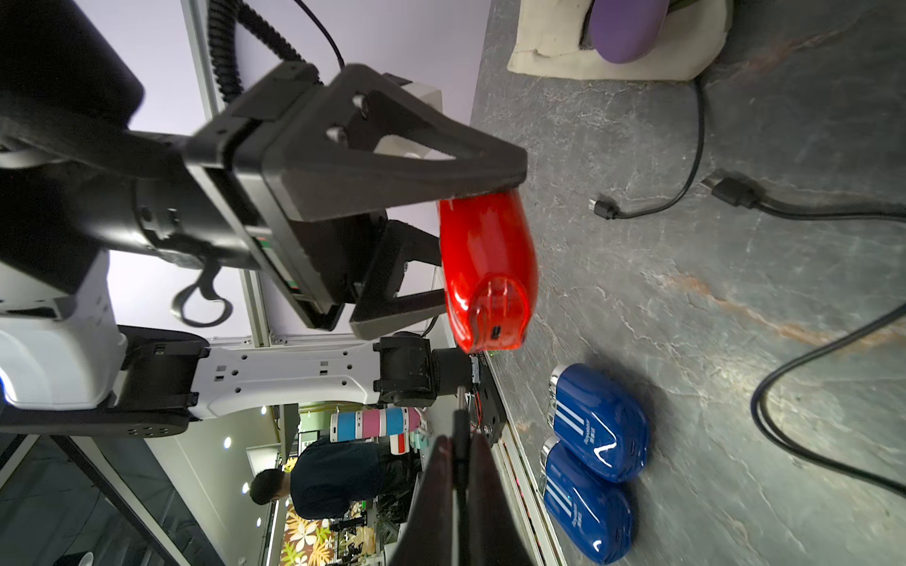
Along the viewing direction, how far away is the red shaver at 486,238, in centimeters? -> It's 9.8 cm away.
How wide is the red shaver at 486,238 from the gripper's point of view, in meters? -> About 0.029 m.
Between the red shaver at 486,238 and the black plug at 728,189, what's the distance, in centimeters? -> It comes to 13.1 cm.
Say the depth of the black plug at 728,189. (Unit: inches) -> Maybe 5.8 in.
